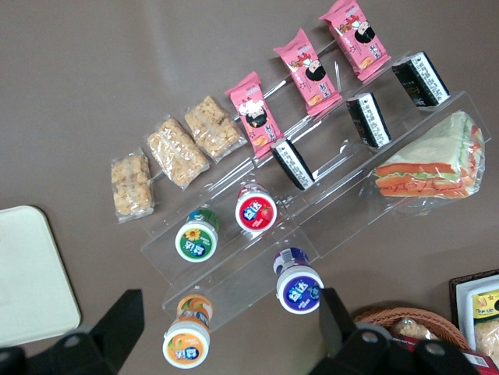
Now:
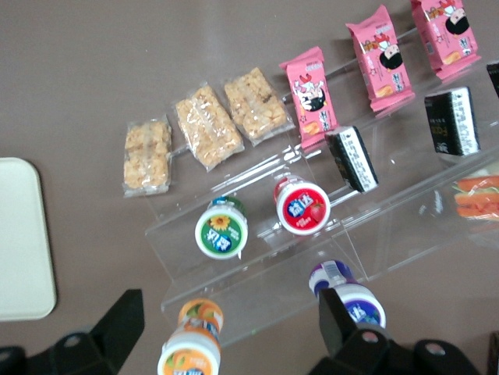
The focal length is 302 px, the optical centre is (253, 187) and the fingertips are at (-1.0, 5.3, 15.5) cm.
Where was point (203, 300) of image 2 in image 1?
[193, 295]
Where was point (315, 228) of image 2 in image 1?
[267, 226]
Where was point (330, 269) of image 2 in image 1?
[285, 256]
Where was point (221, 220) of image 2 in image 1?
[193, 232]
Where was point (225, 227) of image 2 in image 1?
[198, 237]
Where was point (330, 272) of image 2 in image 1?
[285, 258]
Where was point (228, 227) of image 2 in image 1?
[200, 237]
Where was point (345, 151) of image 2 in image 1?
[283, 161]
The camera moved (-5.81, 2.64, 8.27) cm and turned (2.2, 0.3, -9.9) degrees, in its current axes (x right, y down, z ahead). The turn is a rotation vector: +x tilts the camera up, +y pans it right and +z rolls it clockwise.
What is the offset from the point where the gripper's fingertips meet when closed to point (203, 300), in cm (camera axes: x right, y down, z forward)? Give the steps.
In image 1: (193, 295)
Lens distortion: small
Corrected for the turn = (193, 295) rotated by (-2.2, -0.3, 9.9) degrees = (172, 296)
Disparity in x = 172 - 203 = -31 px
Pixels from centre = 172 - 253 = -81 px
Depth = (focal length × move right - pixels from centre × move ahead) / disparity = (302 × (-5.81) - (-81) × 8.27) / (-31) = (-1754.62 - (-669.87)) / (-31) = -1084.75 / (-31) = 35.0 cm
Right of the camera = (x - centre x) × depth / focal length = (203 - 253) × 35.0 / 302 = -5.8 cm
Down from the camera = (y - centre y) × depth / focal length = (300 - 187) × 35.0 / 302 = 13.1 cm
From the fingertips = (right, down, depth) - fingertips = (-5.8, 13.1, 35.0) - (-1.0, 5.3, 15.5) = (-4.8, 7.8, 19.5) cm
Between the fingers? no
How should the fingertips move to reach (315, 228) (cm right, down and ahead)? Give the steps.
In image 1: (267, 226)
Lens distortion: small
Corrected for the turn = (267, 226) rotated by (-2.2, -0.3, 9.9) degrees = (258, 239)
Disparity in x = 258 - 315 = -57 px
Pixels from centre = 258 - 253 = 5 px
Depth = (focal length × move right - pixels from centre × move ahead) / disparity = (302 × (-5.81) - 5 × 8.27) / (-57) = (-1754.62 - 41.35) / (-57) = -1795.97 / (-57) = 31.5 cm
Right of the camera = (x - centre x) × depth / focal length = (315 - 253) × 31.5 / 302 = 6.5 cm
Down from the camera = (y - centre y) × depth / focal length = (228 - 187) × 31.5 / 302 = 4.3 cm
From the fingertips = (right, down, depth) - fingertips = (6.5, 4.3, 31.5) - (-1.0, 5.3, 15.5) = (7.5, -1.0, 16.0) cm
Between the fingers? no
